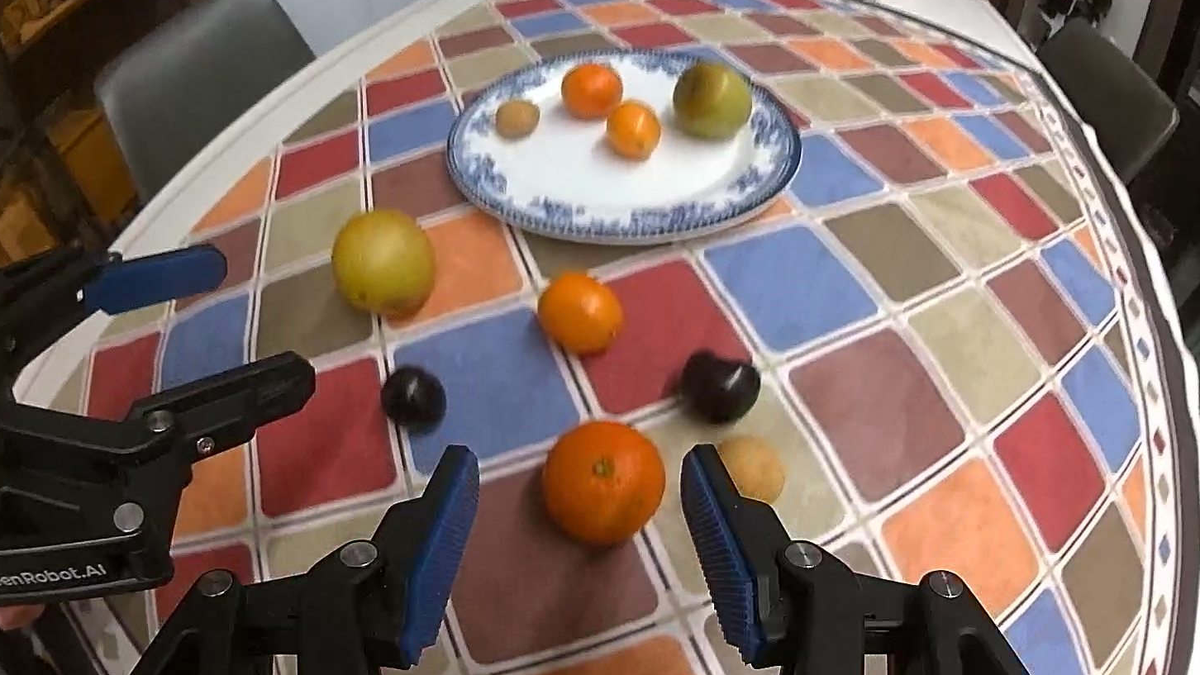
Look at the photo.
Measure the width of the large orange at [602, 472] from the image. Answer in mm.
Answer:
38 mm
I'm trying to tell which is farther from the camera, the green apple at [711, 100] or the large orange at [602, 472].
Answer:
the green apple
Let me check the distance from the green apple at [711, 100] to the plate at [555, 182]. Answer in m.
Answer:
0.103 m
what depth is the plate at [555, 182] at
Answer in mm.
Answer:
278 mm
